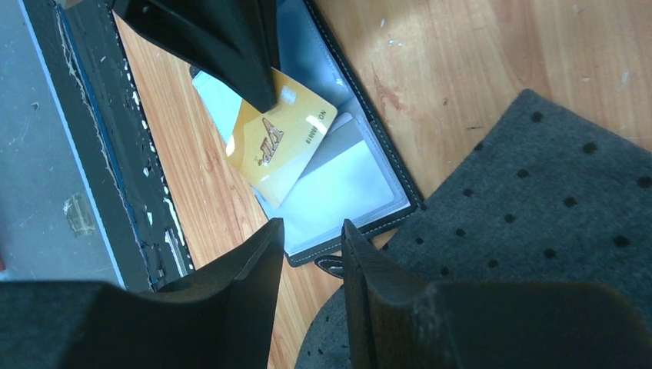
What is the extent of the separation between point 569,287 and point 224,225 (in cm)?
24.7

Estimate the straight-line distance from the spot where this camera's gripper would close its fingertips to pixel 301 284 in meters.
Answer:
0.098

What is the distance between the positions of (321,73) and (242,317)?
0.140m

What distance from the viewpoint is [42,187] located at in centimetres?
39.4

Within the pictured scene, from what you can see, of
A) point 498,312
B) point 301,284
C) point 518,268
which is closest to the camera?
point 498,312

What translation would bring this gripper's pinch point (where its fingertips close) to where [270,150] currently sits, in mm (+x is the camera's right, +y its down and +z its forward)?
(-26, -39, 50)

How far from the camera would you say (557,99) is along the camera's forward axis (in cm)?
14.0

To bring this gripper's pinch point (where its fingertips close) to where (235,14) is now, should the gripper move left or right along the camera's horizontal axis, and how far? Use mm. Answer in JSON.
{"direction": "left", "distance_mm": 31}

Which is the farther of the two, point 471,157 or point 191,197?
point 191,197

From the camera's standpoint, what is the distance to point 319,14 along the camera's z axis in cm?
18.0

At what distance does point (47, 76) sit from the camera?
331 mm

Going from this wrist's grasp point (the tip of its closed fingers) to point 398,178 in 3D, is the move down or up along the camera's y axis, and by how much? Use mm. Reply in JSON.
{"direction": "up", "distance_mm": 22}

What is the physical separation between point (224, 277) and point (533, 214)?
125mm

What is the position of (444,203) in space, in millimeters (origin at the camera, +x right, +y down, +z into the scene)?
(57, 10, 156)

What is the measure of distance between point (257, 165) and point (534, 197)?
0.148 m

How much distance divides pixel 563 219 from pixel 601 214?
0.039 ft

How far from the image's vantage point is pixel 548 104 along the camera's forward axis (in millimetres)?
126

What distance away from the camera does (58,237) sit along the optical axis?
40.3cm

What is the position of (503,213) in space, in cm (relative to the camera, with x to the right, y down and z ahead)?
(7.9, 1.3, 14.4)

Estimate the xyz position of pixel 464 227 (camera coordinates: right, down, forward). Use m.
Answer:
(0.067, 0.021, 0.156)

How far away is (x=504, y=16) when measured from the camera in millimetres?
143

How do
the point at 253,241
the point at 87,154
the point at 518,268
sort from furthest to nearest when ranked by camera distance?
the point at 87,154 → the point at 518,268 → the point at 253,241

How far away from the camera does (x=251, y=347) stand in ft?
0.278

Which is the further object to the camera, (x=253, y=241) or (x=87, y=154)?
(x=87, y=154)

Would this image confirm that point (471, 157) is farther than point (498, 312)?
Yes

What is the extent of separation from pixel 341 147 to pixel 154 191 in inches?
7.73

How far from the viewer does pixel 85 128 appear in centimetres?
31.8
